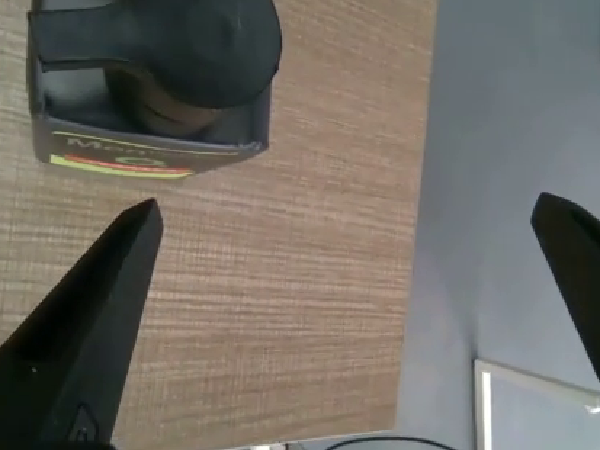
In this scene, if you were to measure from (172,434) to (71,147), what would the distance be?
5.75 inches

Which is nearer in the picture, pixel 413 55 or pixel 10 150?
pixel 10 150

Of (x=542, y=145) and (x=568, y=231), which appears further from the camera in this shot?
(x=542, y=145)

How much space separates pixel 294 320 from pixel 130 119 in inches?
6.17

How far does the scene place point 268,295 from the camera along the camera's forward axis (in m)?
0.237

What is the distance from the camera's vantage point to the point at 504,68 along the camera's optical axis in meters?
1.386

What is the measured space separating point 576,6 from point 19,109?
5.904 feet

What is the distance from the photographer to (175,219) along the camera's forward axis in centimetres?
21.4

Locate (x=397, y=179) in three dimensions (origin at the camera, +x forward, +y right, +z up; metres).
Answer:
(0.274, 0.056, 0.026)

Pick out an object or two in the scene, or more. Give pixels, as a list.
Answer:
- box (153, 154)

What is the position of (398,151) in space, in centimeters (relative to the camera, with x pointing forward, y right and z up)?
(27.5, 5.7, 4.2)

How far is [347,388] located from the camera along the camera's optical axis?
261 millimetres

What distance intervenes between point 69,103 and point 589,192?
1.871 meters

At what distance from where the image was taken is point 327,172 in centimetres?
25.1

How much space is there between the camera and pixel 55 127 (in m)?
0.110

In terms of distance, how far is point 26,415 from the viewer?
0.066m

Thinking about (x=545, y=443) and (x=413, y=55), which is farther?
(x=545, y=443)

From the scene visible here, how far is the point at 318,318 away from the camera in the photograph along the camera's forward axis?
9.87 inches
